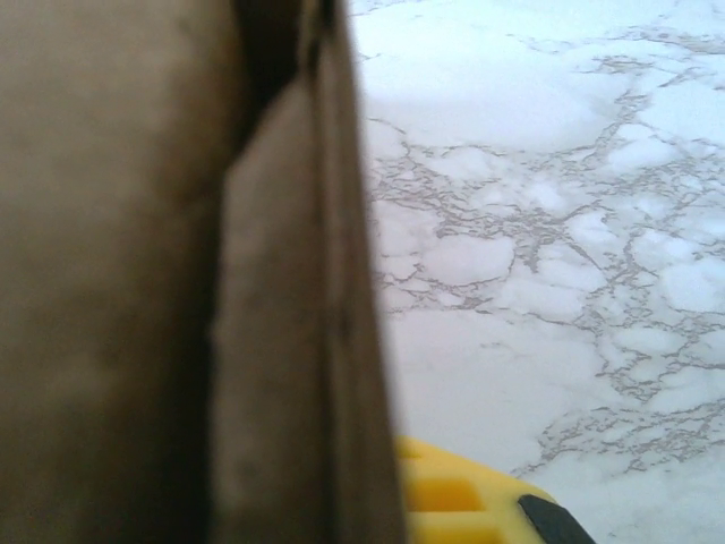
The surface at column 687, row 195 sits 8.0 in from the camera.
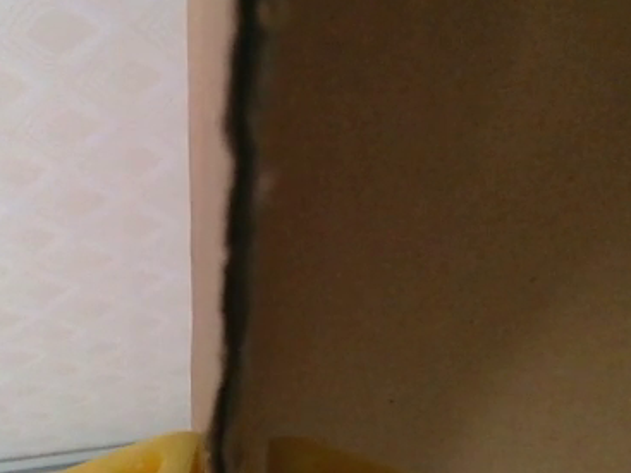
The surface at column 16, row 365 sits 21.8 in from the camera.
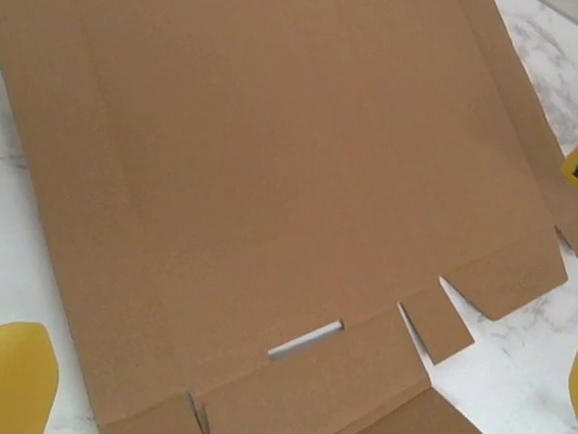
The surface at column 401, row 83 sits 17.7 in from the camera.
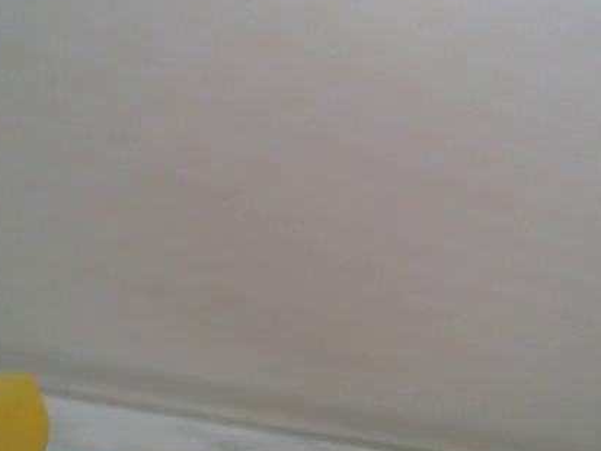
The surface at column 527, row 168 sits 21.5 in from the camera.
